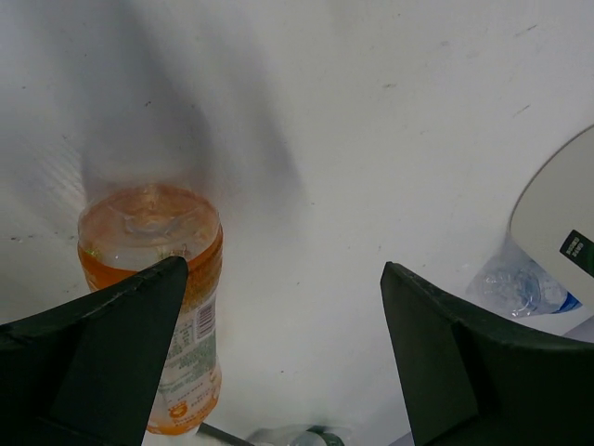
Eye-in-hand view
The picture puts the spot at pixel (447, 359) at a depth of 85 mm.
The distance separating the spot at pixel (199, 17) and the spot at pixel (102, 220) is roughly 98 mm.
In this image, the depth of the spot at pixel (286, 370) is roughly 381 mm.
The estimated depth of the spot at pixel (579, 338) from the camera is 837 mm.
Given the spot at pixel (591, 242) and the spot at pixel (199, 17), the farther one from the lens is the spot at pixel (591, 242).
